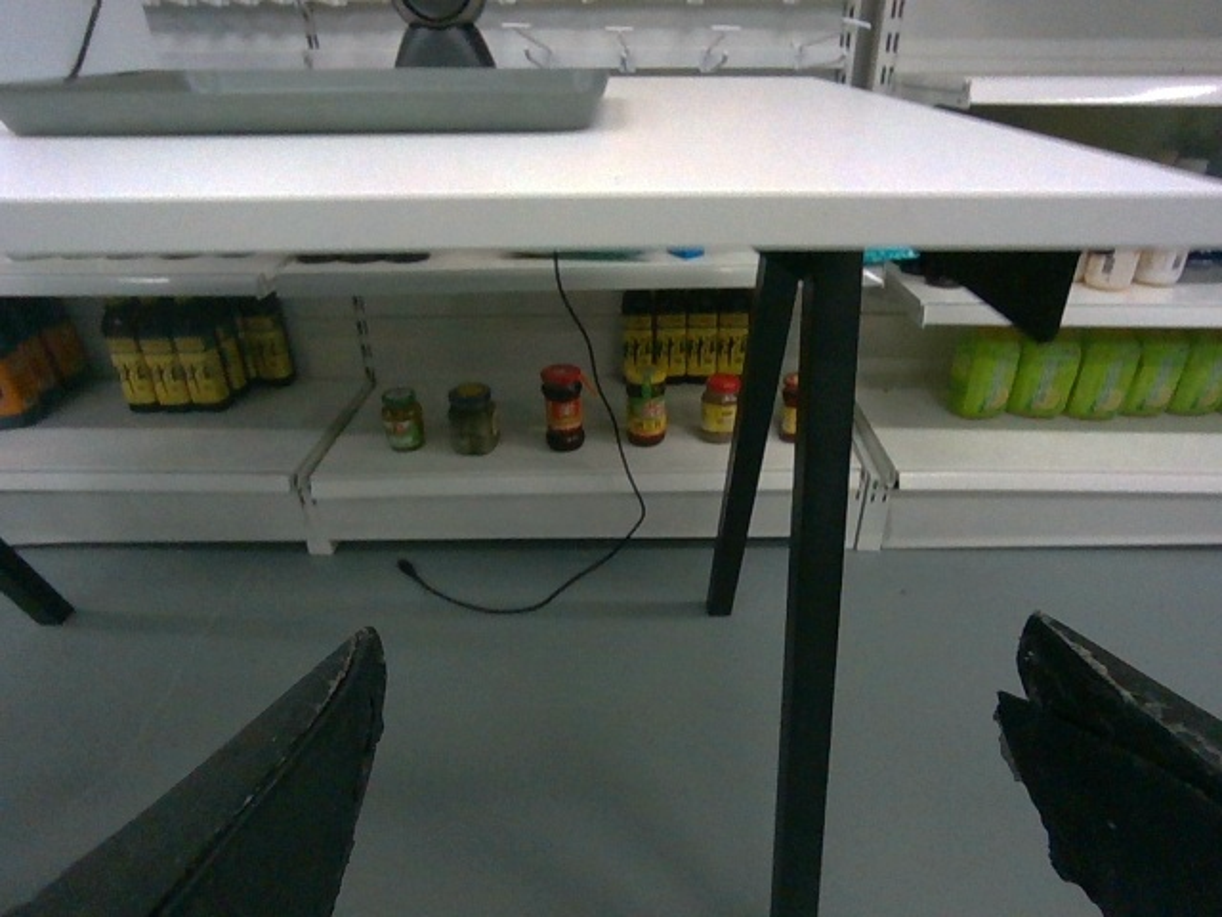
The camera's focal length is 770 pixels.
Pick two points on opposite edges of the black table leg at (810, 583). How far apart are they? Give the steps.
True size ≈ 4.1 cm
Edges: (789, 583), (841, 585)
Apparent size = √((841 - 789)² + (585 - 583)²) = 52 px
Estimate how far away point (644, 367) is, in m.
1.277
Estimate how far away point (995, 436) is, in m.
1.327
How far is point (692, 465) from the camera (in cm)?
126.3
